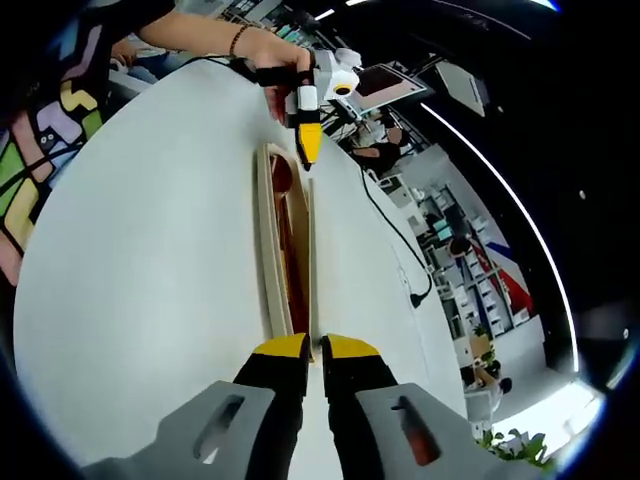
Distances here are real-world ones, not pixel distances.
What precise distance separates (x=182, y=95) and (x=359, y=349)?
1.023 ft

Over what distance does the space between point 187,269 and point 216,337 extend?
0.047 meters

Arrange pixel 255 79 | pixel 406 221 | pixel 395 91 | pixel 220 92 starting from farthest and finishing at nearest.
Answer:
pixel 406 221, pixel 395 91, pixel 255 79, pixel 220 92

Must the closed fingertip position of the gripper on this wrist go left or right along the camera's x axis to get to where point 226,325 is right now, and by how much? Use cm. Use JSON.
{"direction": "left", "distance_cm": 7.0}

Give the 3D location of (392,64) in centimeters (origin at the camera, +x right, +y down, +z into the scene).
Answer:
(67.6, -157.1, 132.2)

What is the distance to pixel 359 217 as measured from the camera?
1.429 feet

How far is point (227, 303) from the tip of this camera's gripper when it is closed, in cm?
7.2

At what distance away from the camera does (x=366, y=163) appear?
85.86 inches

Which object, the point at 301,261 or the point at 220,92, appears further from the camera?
the point at 220,92

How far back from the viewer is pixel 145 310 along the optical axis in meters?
0.081

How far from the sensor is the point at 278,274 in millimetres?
157

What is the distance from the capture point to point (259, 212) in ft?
0.627

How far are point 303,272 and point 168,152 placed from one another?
6.47 inches

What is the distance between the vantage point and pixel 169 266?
10.6 cm

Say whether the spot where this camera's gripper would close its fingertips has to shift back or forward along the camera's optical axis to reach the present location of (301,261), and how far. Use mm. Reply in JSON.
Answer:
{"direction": "forward", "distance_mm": 67}

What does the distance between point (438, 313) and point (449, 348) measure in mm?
158

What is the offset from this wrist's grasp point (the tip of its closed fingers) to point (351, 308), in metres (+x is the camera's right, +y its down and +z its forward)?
(0.030, 0.028, 0.114)

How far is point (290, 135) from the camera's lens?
373 mm

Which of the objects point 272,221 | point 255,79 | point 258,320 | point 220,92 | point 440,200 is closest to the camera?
point 258,320

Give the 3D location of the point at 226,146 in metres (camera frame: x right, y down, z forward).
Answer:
(-0.102, -0.104, 0.205)

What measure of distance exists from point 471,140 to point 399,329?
4841 millimetres

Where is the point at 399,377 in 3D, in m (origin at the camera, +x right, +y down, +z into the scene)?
(0.122, 0.207, 0.248)

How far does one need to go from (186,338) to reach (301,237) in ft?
0.470

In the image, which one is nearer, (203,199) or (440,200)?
(203,199)

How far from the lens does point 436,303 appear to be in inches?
29.68

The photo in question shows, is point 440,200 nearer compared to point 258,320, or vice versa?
point 258,320

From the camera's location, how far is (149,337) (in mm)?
76
